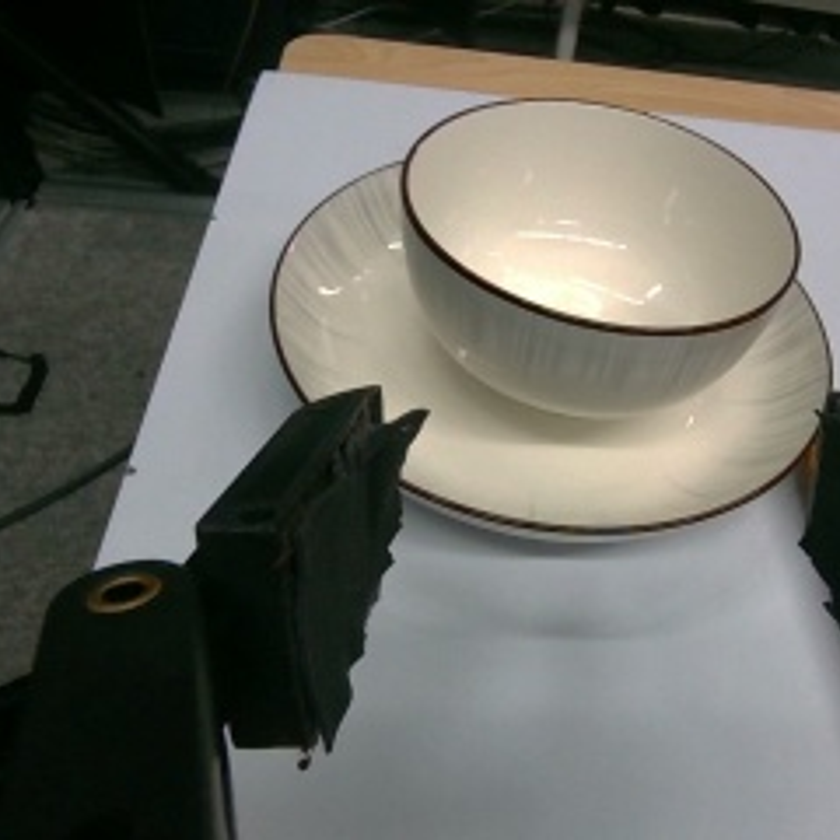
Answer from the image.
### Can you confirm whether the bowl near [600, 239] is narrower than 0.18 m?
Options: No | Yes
Yes

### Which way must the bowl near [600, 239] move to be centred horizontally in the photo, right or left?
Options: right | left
left

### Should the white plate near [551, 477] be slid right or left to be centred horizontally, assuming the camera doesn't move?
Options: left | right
left

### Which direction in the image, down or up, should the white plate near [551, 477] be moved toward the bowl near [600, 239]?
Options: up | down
up

